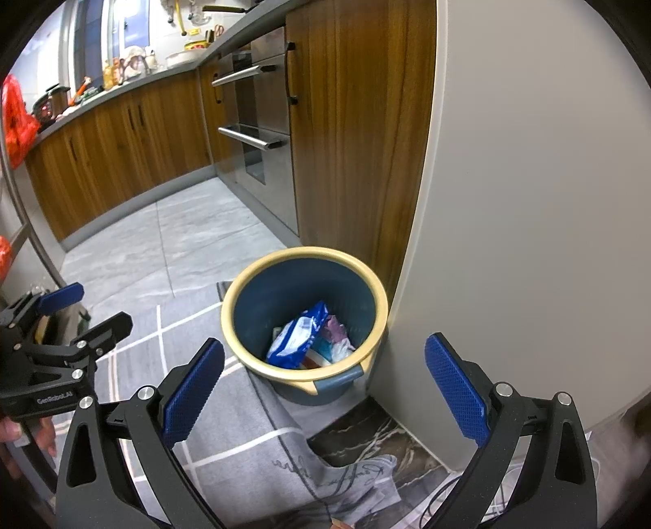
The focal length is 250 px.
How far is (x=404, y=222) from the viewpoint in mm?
382

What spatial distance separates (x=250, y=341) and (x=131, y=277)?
2.484ft

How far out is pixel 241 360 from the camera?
1.017 ft

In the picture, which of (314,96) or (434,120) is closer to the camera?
(434,120)

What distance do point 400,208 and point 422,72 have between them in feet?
0.701

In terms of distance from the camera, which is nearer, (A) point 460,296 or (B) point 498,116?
(B) point 498,116

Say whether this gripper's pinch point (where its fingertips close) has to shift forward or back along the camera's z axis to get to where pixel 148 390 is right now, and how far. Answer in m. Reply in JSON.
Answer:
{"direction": "back", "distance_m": 0.070}

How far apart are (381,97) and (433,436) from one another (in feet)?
1.913

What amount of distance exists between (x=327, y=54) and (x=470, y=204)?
37.2 centimetres

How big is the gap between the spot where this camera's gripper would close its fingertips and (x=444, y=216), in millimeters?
147

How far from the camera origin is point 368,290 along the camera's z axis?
16.49 inches

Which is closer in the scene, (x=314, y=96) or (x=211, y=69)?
(x=314, y=96)

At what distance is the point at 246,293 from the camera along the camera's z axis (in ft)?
1.406

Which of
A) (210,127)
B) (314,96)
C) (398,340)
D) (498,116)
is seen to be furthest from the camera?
(210,127)

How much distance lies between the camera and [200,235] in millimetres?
983

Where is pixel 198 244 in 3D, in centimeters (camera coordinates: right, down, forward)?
(-52.8, -10.0, 93.8)

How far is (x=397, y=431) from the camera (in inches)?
17.43

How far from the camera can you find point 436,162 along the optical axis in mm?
179

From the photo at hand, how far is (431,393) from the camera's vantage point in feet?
1.049

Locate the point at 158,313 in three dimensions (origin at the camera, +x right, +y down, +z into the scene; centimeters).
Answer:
(-32.1, 8.5, 39.8)

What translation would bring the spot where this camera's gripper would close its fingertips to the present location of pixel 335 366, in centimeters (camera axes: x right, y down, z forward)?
(1.1, 8.6, 16.9)

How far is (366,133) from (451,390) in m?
0.381

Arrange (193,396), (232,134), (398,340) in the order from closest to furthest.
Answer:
1. (193,396)
2. (398,340)
3. (232,134)

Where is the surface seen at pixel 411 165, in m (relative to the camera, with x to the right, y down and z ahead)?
(0.120, -0.147, 0.319)

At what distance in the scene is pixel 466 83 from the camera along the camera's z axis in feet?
0.393

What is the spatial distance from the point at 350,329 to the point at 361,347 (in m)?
0.215

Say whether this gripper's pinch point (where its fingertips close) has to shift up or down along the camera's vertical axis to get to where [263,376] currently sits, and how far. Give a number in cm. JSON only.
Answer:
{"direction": "down", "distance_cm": 10.3}
